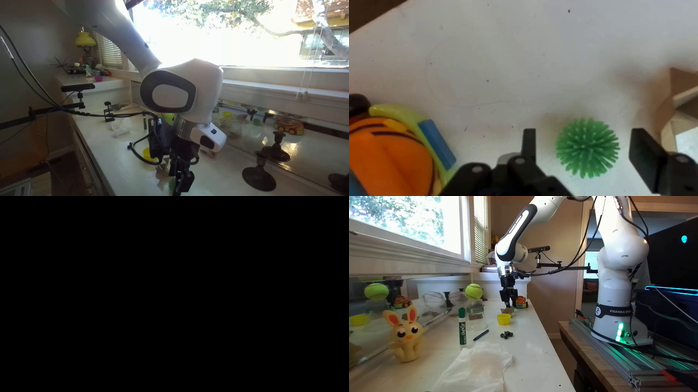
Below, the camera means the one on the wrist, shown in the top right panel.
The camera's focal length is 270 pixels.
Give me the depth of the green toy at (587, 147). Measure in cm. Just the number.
16.3

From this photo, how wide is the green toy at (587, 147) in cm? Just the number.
3.8

